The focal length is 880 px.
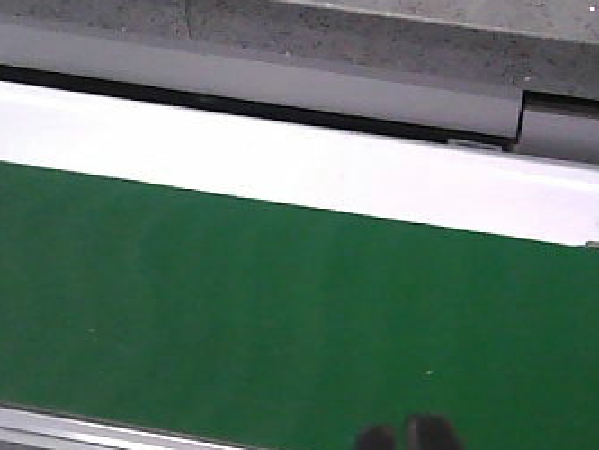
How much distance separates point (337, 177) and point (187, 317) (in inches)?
8.75

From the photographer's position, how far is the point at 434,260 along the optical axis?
41.2 cm

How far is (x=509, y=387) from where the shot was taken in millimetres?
349

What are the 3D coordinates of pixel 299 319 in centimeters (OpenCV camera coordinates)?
(0.0, 4.1, 38.3)

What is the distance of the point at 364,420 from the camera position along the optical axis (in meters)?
0.339

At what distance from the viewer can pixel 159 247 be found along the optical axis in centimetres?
42.3

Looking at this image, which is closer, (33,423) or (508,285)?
(33,423)

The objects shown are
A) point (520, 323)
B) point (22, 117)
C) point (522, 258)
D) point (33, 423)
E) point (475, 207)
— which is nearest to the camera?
point (33, 423)

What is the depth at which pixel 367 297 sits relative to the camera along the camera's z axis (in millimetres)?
394

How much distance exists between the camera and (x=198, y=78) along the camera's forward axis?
643 mm

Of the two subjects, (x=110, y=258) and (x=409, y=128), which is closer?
(x=110, y=258)

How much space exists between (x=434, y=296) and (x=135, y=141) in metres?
0.296

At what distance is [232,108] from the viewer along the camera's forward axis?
654 millimetres

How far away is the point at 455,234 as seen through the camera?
0.426 metres

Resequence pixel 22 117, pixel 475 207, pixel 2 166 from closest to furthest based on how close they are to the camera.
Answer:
pixel 2 166, pixel 475 207, pixel 22 117

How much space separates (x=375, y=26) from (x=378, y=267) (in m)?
0.214

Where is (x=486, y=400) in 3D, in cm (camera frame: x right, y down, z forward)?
(7.4, 7.0, 34.4)

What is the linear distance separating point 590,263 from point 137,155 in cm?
32.2

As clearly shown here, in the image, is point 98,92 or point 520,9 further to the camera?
point 98,92

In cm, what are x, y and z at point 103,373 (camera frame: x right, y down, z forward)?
(-7.7, 5.9, 36.1)

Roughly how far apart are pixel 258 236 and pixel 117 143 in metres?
0.222

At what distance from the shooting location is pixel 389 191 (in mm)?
571

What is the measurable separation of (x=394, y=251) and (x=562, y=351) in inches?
3.72
